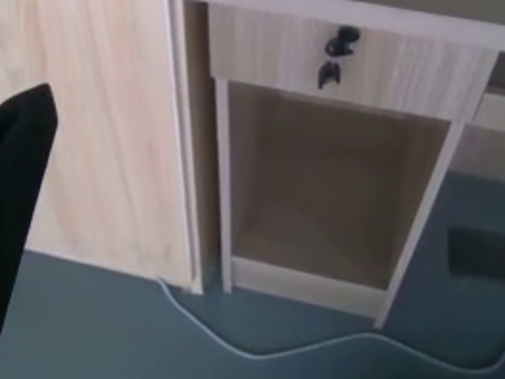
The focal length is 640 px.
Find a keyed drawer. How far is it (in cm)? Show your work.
Location: (404, 75)
Edge pixels: (212, 40), (475, 87)
Span in pixels = √((475 − 212)² + (87 − 40)²) = 267 px
True span ≈ 26.4 cm
Distance from the camera = focal length × true span ÷ span in pixels = 640 × 26.4 ÷ 267 = 63.3 cm
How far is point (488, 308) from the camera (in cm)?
106.0
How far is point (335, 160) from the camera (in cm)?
110.4
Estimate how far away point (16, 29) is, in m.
0.69
